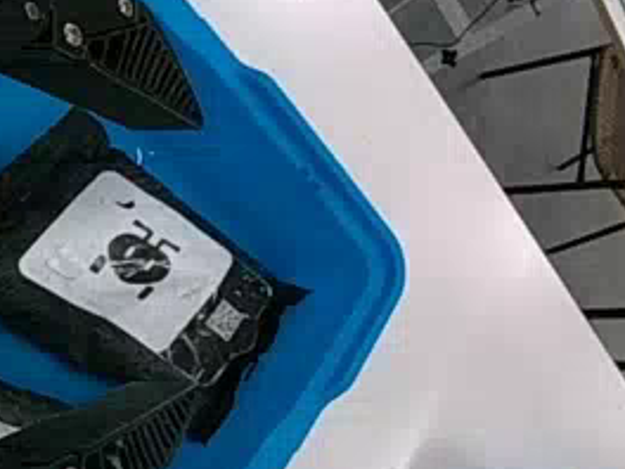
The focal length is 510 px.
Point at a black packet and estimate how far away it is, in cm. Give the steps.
Position in the image: (72, 188)
Edges: (64, 355), (170, 192)
Size in pixels = √((170 − 64)² + (355 − 192)²) = 194 px
True size ≈ 8.0 cm
Distance = focal length × true size ÷ size in pixels = 510 × 8.0 ÷ 194 = 21.0 cm
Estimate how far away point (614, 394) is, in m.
0.558
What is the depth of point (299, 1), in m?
0.329
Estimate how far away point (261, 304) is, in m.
0.244
